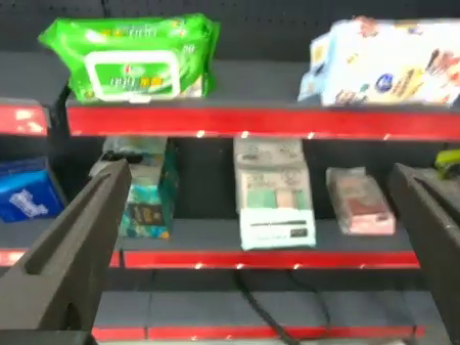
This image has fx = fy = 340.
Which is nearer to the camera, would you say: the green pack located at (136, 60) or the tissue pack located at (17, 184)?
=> green pack
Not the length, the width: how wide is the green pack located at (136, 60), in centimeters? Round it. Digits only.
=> 11
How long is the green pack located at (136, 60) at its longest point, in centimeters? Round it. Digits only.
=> 19
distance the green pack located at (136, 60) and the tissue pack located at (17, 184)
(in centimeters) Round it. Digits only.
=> 50
